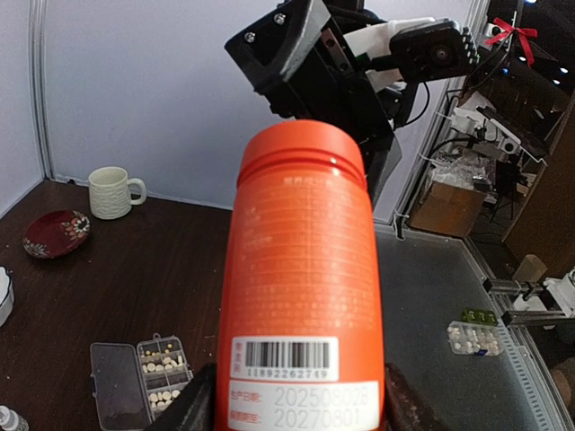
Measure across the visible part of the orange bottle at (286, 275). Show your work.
Real size ≈ 4.6 cm
Edge pixels: (225, 275), (377, 275)
Size in pixels = 377 - 225 = 152 px
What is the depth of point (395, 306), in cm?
55.8
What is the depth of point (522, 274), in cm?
200.7
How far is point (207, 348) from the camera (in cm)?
40.7
